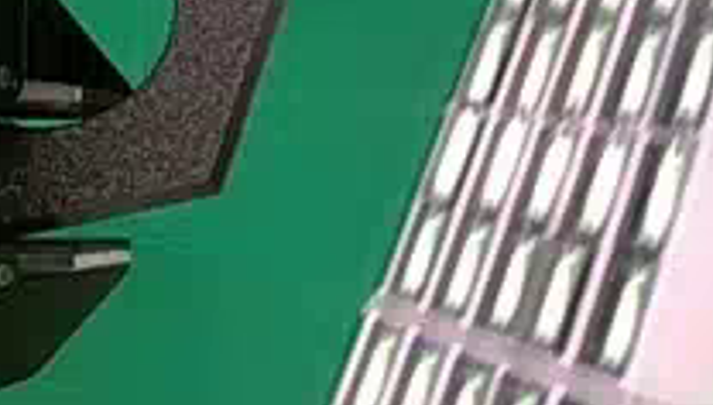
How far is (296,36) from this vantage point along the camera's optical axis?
1.606 ft

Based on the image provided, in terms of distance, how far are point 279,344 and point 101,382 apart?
0.123 meters

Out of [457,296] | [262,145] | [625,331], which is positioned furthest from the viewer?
[457,296]

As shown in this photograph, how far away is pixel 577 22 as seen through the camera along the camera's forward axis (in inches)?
20.77

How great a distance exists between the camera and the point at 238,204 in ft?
1.588

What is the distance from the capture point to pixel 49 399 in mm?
431

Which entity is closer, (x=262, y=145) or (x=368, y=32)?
(x=262, y=145)

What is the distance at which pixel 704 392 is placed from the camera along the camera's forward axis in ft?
1.634

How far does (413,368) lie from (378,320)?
54 millimetres

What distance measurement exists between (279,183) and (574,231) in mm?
197

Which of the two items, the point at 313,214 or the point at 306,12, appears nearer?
the point at 306,12

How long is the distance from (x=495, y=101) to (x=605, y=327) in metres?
0.200

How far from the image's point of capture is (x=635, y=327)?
0.425m

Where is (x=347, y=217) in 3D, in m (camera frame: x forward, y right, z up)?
(0.546, -0.005, -0.011)

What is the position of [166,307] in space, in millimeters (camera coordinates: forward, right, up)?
(466, -114, -63)

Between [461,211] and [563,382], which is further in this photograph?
[461,211]

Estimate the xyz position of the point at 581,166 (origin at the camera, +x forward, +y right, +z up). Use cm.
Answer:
(49.0, 15.2, 2.4)

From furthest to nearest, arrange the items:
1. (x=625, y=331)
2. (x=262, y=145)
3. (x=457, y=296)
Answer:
(x=457, y=296) > (x=262, y=145) > (x=625, y=331)

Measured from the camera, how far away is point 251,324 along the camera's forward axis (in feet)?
1.665

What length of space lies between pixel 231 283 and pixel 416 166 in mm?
176

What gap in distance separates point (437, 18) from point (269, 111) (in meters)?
0.168

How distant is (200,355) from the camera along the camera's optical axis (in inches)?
19.19

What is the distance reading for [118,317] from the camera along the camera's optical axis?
0.447 meters
